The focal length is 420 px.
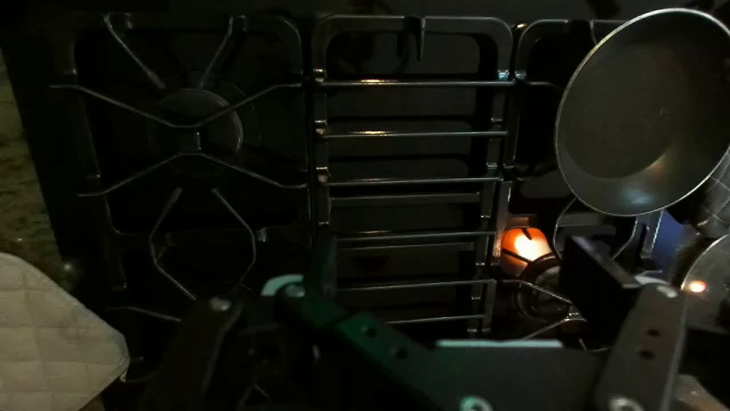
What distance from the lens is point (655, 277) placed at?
22.50 inches

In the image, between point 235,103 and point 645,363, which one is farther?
point 235,103

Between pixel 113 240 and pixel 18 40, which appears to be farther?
pixel 113 240

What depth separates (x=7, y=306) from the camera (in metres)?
0.447

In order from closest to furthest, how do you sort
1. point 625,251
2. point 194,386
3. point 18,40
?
point 194,386
point 18,40
point 625,251

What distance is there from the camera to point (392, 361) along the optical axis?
0.268 ft

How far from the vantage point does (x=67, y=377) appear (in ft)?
1.595

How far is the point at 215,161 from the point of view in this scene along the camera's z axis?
1.418 ft

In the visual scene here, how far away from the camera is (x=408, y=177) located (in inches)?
18.74

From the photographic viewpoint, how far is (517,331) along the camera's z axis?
577mm

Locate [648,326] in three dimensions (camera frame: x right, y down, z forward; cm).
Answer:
(6.3, 2.6, 9.3)

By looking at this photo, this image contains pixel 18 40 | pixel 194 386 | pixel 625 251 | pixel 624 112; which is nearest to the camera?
pixel 194 386

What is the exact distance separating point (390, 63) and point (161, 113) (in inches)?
9.24

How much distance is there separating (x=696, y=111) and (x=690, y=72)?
4.1 centimetres

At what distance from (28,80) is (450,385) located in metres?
0.477

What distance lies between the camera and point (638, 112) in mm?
443

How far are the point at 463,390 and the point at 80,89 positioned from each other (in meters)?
0.451

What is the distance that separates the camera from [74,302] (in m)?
0.458

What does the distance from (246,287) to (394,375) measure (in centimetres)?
45.0

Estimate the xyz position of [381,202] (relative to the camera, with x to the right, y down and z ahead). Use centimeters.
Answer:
(1.6, -0.6, 48.2)

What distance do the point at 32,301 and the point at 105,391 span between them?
15.9cm

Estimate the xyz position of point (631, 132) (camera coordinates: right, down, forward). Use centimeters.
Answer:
(28.4, -8.0, 45.1)

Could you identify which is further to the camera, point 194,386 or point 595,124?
point 595,124
